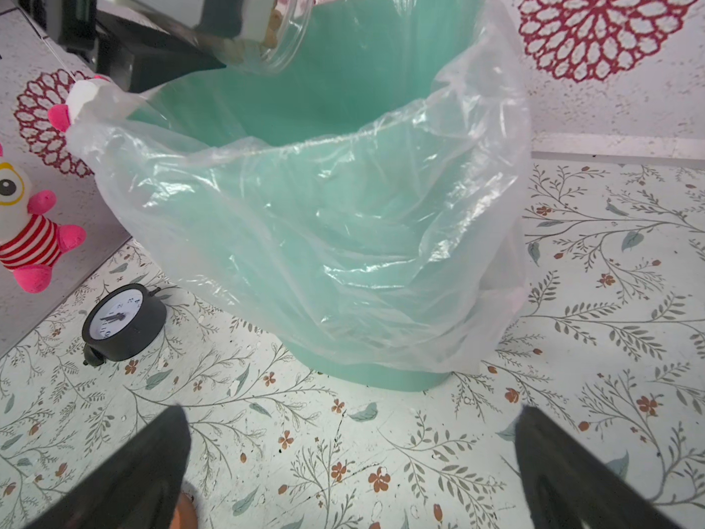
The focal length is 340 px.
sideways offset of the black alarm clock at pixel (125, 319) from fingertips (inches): left by 11
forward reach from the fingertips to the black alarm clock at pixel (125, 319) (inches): 11
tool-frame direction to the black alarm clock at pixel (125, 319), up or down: down
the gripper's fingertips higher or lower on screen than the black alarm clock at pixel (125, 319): lower
